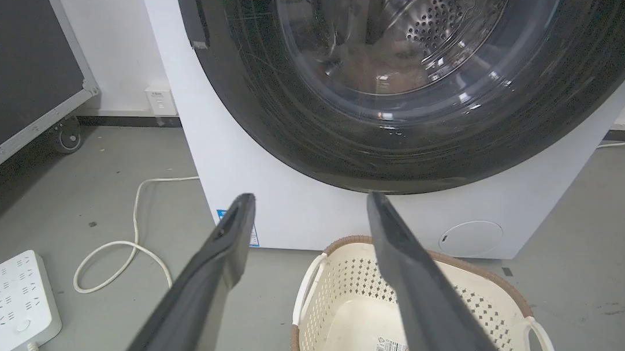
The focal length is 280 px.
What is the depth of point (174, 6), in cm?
31.1
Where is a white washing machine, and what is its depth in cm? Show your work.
Location: (433, 94)
Endpoints: (181, 120), (613, 120)
Apparent size = 613 - 181 = 432 px
Physical size ≈ 59.9 cm
Depth = focal length * physical size / apparent size = 280 * 59.9 / 432 = 38.8 cm
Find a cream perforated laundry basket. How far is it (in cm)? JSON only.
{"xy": [348, 338], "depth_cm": 48.6}
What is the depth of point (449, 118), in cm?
37.5
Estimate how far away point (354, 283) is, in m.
0.52
